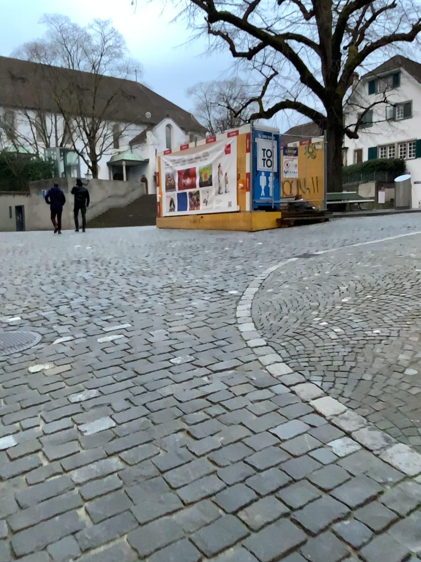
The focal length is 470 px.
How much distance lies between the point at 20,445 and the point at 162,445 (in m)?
0.73

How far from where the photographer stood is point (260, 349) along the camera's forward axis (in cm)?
373

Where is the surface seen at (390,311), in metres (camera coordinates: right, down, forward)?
(1.64, 0.33, 4.23)

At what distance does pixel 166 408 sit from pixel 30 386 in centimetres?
101

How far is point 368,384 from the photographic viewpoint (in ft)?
9.64

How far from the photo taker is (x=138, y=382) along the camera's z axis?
3148mm

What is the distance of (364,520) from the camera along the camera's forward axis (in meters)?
1.85

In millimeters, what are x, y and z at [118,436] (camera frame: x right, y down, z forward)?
(-480, 853, 2463)

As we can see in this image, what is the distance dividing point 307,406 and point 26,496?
61.9 inches

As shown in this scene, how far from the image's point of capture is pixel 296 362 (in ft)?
11.2

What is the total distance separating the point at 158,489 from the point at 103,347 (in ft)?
6.42

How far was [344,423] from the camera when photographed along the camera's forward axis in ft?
8.36

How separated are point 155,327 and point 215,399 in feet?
5.19

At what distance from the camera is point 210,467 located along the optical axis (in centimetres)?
218

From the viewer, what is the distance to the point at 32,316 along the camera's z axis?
4.73m

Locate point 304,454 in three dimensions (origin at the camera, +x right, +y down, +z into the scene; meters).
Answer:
(0.47, 0.88, 2.29)

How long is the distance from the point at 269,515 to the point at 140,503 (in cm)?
53

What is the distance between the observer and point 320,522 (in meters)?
1.84
